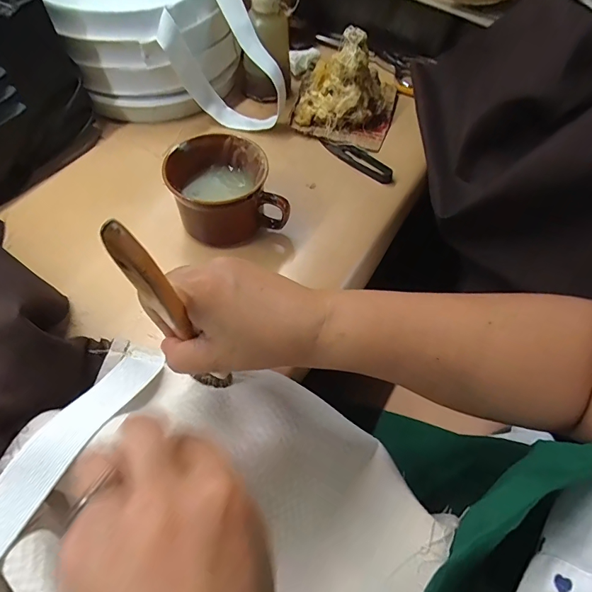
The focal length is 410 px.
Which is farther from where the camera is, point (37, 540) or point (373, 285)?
point (373, 285)

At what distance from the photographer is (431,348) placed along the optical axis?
0.239m

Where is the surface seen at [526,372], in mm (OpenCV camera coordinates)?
(132, 44, 236)

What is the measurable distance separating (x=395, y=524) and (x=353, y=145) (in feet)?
1.206

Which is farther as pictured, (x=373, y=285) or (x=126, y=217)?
(x=373, y=285)

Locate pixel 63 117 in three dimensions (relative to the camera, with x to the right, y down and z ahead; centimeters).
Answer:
(-24.2, -18.5, 43.0)

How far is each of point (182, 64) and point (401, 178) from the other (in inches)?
9.99

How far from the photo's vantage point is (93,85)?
434 mm

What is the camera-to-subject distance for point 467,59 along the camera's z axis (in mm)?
447

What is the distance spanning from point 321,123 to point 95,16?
0.240m

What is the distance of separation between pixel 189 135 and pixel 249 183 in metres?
0.141

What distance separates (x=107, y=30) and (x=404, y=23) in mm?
355

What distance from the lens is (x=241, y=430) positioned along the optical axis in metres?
0.276

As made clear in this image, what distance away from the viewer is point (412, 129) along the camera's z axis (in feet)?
1.529

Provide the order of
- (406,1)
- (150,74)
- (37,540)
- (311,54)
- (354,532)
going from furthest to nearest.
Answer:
(311,54), (406,1), (150,74), (354,532), (37,540)

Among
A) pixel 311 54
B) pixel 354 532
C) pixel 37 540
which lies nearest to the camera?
pixel 37 540

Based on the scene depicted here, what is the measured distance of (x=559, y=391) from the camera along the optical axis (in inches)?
9.31

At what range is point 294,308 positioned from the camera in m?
0.234

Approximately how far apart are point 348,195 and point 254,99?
0.180 meters

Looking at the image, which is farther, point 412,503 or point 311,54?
point 311,54

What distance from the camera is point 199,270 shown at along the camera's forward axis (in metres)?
0.233

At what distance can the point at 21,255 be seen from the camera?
1.185 feet

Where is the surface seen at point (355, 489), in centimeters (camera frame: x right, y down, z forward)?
(4.0, 13.0, 27.7)
